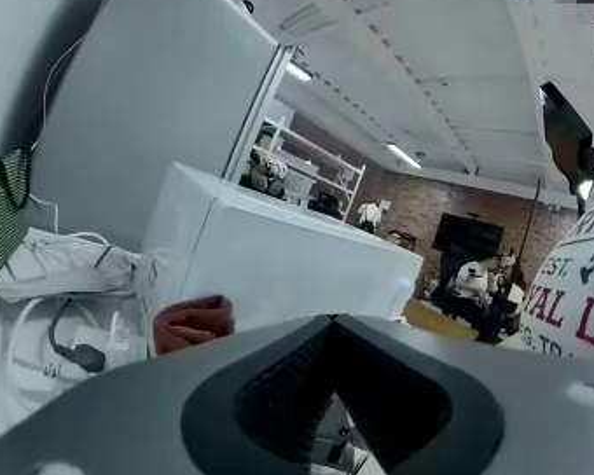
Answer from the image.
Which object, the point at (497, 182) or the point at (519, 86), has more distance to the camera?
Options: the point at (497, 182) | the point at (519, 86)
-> the point at (497, 182)
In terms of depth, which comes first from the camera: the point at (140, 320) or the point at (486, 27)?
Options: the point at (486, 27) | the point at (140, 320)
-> the point at (140, 320)
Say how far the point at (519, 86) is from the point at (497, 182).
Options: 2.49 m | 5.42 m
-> 2.49 m
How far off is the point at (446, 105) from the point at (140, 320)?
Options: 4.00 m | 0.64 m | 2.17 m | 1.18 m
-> 4.00 m
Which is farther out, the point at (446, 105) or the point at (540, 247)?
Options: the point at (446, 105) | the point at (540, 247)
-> the point at (540, 247)
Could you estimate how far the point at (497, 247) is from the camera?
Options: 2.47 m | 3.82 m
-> 3.82 m
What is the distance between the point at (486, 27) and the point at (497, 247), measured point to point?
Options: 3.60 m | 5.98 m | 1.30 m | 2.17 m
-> 3.60 m
